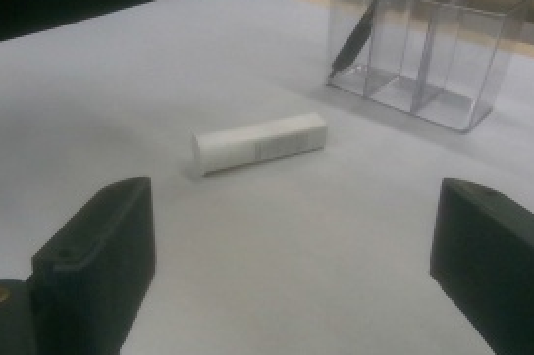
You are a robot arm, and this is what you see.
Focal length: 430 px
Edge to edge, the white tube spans 24 mm.
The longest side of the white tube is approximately 90 mm.
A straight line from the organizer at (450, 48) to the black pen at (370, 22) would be 61 mm long.
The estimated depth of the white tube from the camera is 274 mm.
